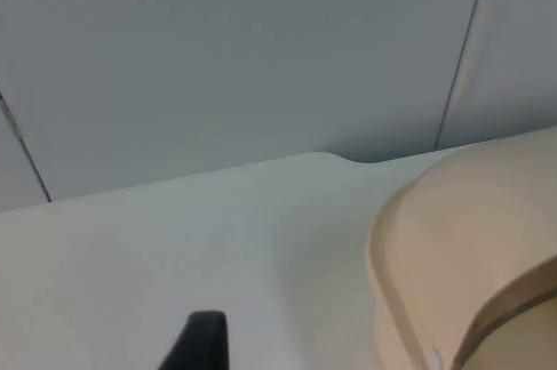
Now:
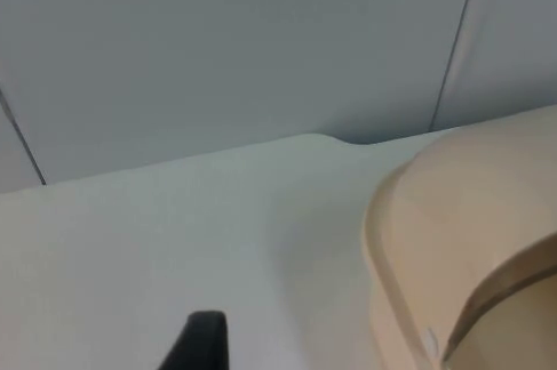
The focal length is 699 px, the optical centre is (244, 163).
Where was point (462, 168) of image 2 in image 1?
[467, 188]
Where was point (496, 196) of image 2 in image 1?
[501, 217]
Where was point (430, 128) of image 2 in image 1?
[435, 146]
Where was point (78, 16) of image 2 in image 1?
[85, 35]
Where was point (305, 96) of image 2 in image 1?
[310, 114]
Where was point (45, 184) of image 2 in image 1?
[50, 201]
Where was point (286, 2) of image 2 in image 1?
[291, 22]
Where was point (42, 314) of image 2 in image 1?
[47, 331]
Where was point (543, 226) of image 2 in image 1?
[548, 247]
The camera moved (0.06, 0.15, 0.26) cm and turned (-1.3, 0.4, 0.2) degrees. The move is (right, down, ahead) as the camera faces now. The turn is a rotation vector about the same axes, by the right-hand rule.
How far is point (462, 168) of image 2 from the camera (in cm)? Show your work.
Same point in image 1: (467, 188)
Lens distortion: small
Corrected for the turn = (467, 188) rotated by (1.3, -0.4, -0.2) degrees = (462, 171)
Parallax in y = 171 - 168 = 3 px, too small to triangulate
Depth by eye ≈ 39.5 cm
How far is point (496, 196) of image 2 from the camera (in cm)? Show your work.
Same point in image 1: (501, 217)
Lens distortion: small
Corrected for the turn = (501, 217) rotated by (1.3, -0.4, -0.2) degrees = (495, 200)
Parallax in y = 200 - 196 = 4 px, too small to triangulate
Depth by eye ≈ 36.6 cm
